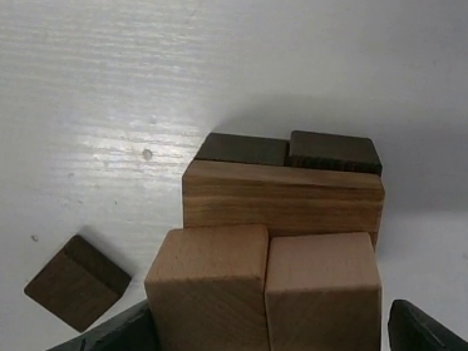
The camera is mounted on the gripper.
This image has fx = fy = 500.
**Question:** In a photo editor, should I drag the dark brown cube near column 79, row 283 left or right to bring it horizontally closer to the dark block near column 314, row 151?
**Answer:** Right.

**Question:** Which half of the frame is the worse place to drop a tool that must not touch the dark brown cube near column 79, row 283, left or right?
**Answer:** Left.

